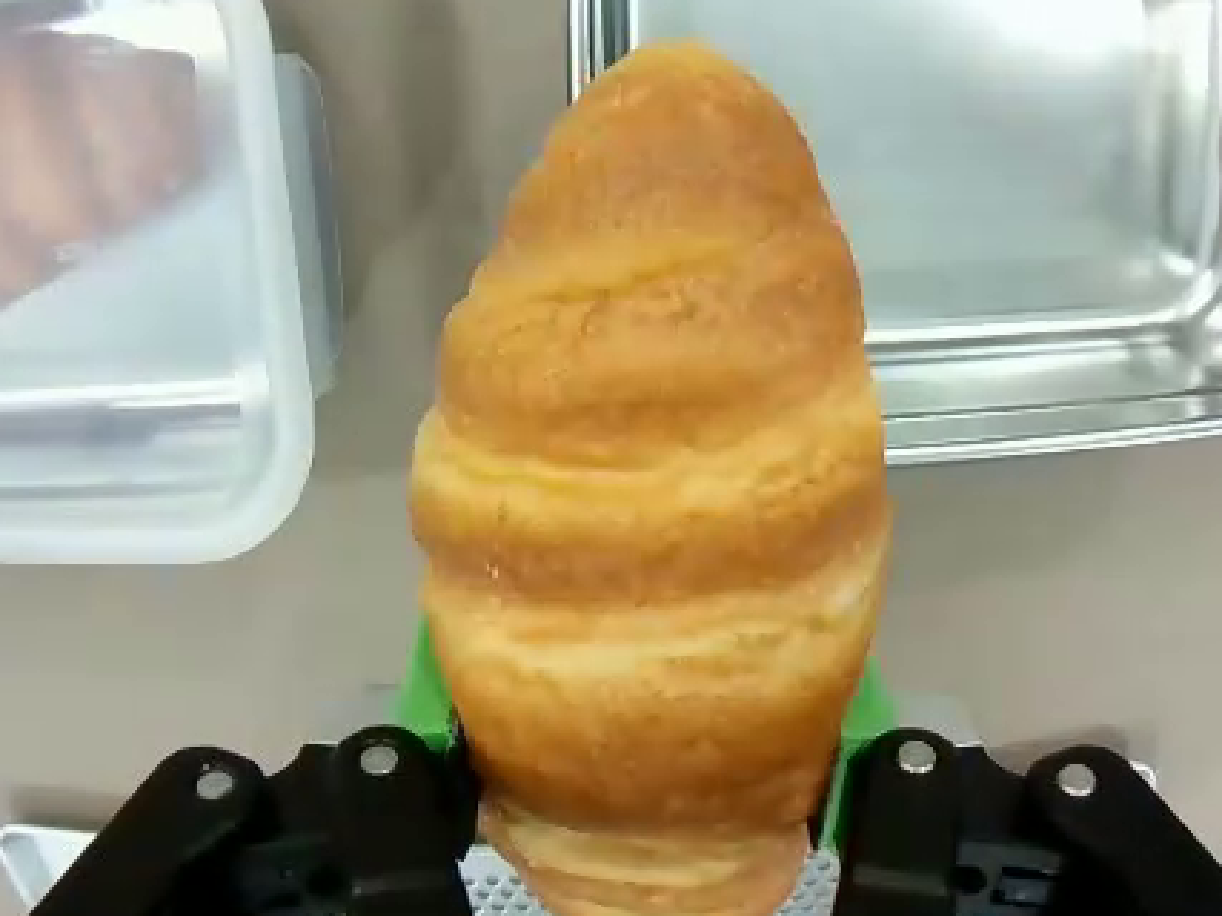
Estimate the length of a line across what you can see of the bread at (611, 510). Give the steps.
Physical size ≈ 5.1 cm
Edges: (414, 527), (885, 488)
Apparent size = √((885 - 414)² + (527 - 488)²) = 473 px
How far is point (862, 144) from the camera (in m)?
0.245
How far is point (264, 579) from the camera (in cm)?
27.1
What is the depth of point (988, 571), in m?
0.285
